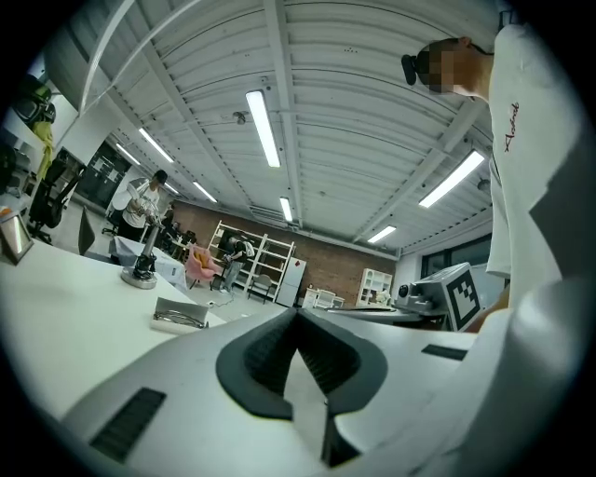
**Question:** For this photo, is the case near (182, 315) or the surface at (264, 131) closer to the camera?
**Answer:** the case near (182, 315)

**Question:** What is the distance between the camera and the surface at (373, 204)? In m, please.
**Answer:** 2.81 meters

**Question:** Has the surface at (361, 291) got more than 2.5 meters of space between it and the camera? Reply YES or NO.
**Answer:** YES

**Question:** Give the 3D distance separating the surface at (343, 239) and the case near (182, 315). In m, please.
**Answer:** 4.74 meters

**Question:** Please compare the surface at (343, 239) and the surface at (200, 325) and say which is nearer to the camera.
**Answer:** the surface at (200, 325)

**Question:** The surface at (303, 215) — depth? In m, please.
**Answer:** 4.42 meters

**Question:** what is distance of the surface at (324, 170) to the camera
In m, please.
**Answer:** 2.39 meters

